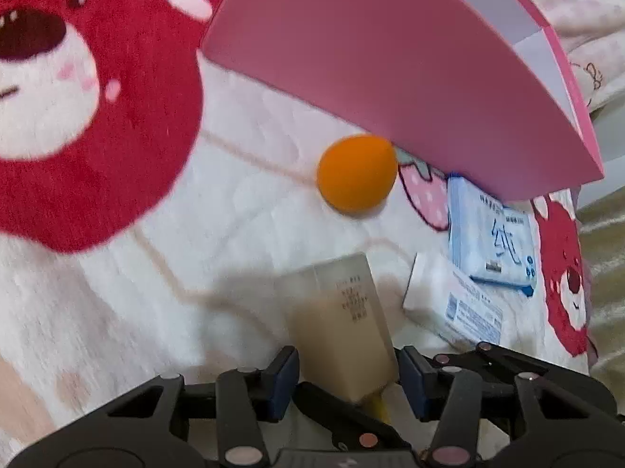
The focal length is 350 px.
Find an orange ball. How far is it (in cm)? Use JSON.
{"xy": [358, 166], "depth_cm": 16.2}
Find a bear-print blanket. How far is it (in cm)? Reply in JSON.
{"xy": [140, 196], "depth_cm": 12.6}
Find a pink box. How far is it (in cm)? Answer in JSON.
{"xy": [455, 70], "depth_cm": 15.3}
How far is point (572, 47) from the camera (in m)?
0.31
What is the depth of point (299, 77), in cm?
17.1
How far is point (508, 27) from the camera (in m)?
0.29
